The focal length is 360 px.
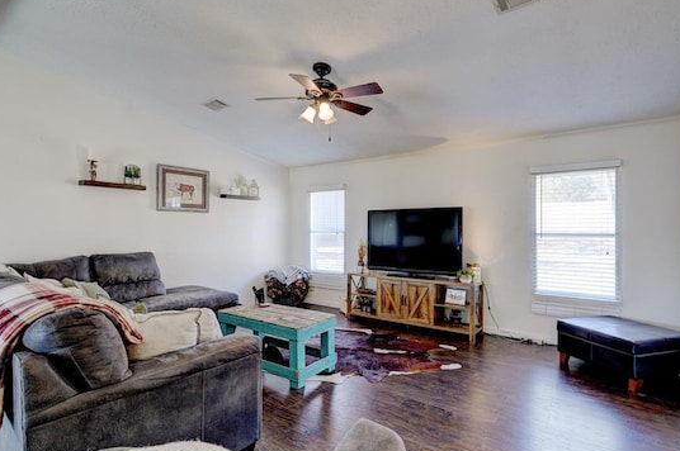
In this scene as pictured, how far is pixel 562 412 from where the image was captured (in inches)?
99.3

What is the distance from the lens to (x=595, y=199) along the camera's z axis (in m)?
3.75

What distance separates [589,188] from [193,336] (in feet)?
13.3

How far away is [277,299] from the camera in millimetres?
5786

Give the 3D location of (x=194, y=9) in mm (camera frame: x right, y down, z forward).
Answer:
(-1054, -1574, 2668)

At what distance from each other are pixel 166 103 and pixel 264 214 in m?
2.27

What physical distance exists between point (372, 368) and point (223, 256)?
3.09 metres

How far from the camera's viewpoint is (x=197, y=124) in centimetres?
492

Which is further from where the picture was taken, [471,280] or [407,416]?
[471,280]

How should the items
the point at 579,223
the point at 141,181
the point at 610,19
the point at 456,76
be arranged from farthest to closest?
the point at 141,181, the point at 579,223, the point at 456,76, the point at 610,19

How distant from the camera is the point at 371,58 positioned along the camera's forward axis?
116 inches

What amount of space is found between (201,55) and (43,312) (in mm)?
2603

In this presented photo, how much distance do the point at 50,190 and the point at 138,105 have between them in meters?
1.42

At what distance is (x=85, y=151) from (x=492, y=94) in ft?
14.4

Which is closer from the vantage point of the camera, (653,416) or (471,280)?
(653,416)

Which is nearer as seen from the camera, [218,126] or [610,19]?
[610,19]

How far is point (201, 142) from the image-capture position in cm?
520

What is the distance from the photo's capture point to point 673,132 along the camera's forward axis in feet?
11.1

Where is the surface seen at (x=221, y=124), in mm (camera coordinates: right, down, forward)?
(-1567, -1334, 4823)

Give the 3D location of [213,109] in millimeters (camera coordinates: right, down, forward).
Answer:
(-1518, -1398, 4397)

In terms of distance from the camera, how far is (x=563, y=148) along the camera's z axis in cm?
393

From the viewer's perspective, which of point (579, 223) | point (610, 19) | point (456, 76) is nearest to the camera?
point (610, 19)

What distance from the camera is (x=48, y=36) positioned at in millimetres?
3298
